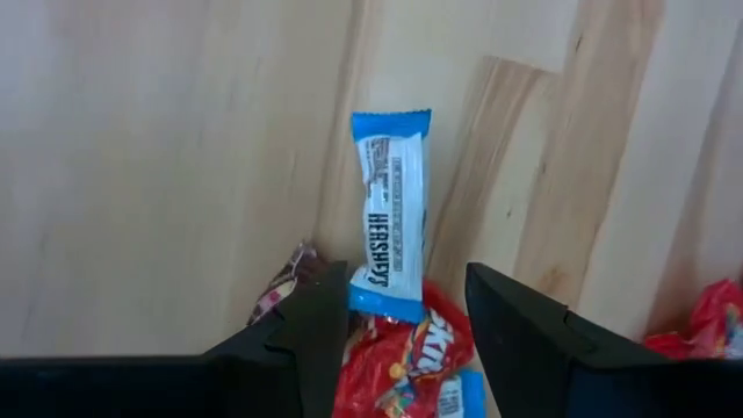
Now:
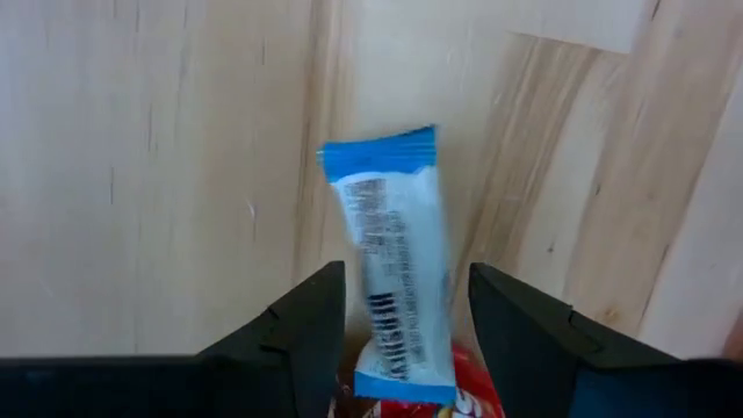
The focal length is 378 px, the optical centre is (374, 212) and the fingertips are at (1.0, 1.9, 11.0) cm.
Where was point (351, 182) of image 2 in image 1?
[368, 139]
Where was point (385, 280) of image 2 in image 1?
[383, 203]
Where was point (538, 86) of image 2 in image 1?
[498, 90]
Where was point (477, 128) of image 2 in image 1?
[456, 115]
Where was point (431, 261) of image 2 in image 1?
[417, 197]
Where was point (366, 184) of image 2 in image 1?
[378, 140]
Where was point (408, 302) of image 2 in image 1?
[396, 222]
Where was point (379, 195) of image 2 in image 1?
[386, 147]
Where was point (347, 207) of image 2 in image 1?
[364, 155]
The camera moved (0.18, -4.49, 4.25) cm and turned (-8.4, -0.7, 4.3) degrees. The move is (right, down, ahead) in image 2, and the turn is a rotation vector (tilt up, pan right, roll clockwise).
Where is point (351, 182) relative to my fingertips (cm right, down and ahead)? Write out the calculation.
In image 1: (368, 139)
Lens distortion: small
With the camera's turn undone = (368, 139) rotated by (8.4, 0.7, -4.3) degrees = (365, 80)
Shift in y = 80 - 182 = -102 px
Pixels from centre = 80 - 212 = -132 px
Depth = (focal length × move down - pixels from centre × move ahead) / shift = (378 × (-4.49) - (-132) × 4.25) / (-102) = (-1697.22 - (-561)) / (-102) = -1136.22 / (-102) = 11.1 cm
Right of the camera = (x - centre x) × depth / focal length = (351 - 374) × 11.1 / 378 = -0.7 cm
Down from the camera = (y - centre y) × depth / focal length = (182 - 212) × 11.1 / 378 = -0.9 cm
From the fingertips = (right, down, depth) - fingertips = (-0.7, -0.9, 11.1) - (1.0, 1.9, 11.0) = (-1.7, -2.8, 0.1) cm
Would the fingertips close on that exact spot? no
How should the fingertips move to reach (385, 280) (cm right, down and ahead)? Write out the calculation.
In image 1: (383, 203)
Lens distortion: small
With the camera's turn undone = (383, 203) rotated by (8.4, 0.7, -4.3) degrees = (385, 146)
Shift in y = 146 - 280 = -134 px
Pixels from centre = 146 - 212 = -66 px
Depth = (focal length × move down - pixels from centre × move ahead) / shift = (378 × (-4.49) - (-66) × 4.25) / (-134) = (-1697.22 - (-280.5)) / (-134) = -1416.72 / (-134) = 10.6 cm
Right of the camera = (x - centre x) × depth / focal length = (385 - 374) × 10.6 / 378 = 0.3 cm
Down from the camera = (y - centre y) × depth / focal length = (280 - 212) × 10.6 / 378 = 1.9 cm
From the fingertips = (right, down, depth) - fingertips = (0.3, 1.9, 10.6) - (1.0, 1.9, 11.0) = (-0.7, 0.0, -0.4) cm
Would the fingertips close on that exact spot? yes
